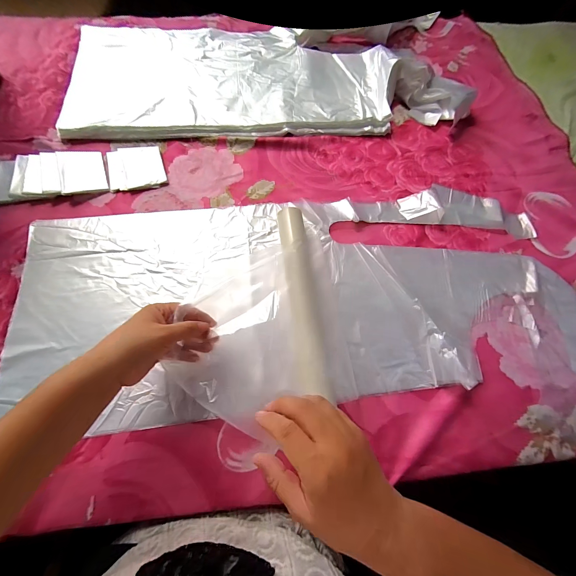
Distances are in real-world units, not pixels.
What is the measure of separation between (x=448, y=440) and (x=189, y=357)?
0.324 metres

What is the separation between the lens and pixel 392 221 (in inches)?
17.28

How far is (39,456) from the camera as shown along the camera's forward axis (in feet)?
0.708

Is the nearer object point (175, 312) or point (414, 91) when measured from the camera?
point (175, 312)

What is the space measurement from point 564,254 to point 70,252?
0.757 m

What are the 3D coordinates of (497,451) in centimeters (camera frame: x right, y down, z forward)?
(25.1, 19.6, 32.1)

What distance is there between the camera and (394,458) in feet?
1.037

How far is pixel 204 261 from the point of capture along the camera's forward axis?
39.4cm

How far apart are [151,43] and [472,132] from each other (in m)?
0.658

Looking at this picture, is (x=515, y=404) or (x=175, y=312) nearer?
(x=175, y=312)

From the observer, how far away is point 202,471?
12.29 inches

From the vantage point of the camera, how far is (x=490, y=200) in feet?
1.500

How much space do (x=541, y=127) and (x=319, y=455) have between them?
698 millimetres

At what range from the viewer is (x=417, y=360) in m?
0.357

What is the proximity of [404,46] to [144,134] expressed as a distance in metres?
0.604

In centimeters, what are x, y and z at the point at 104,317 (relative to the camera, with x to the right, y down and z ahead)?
(-24.9, 4.0, 36.5)

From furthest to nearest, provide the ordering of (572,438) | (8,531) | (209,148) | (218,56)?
(218,56)
(209,148)
(572,438)
(8,531)

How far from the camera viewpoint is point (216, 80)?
51.4cm

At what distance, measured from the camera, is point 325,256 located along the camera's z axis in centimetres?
40.8

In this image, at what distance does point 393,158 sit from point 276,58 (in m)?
0.323

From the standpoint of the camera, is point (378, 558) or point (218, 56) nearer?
point (378, 558)

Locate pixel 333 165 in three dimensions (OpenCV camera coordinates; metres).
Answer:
(0.081, -0.219, 0.479)

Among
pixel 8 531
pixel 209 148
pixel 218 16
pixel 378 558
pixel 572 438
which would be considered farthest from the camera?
pixel 218 16
